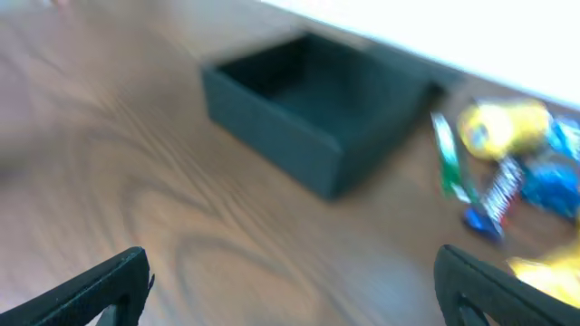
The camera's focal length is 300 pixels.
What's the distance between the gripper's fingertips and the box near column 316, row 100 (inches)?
14.3
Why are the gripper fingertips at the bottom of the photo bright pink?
They aren't pink; they're black or dark grey.
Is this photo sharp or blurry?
Blurry and out of focus.
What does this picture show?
A blurry wooden-looking surface holds a dark open-topped container and some colourful small items on the right, with two dark gripper fingertips at the bottom.
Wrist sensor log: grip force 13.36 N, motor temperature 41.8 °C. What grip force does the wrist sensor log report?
The grip force is 13.36 N.
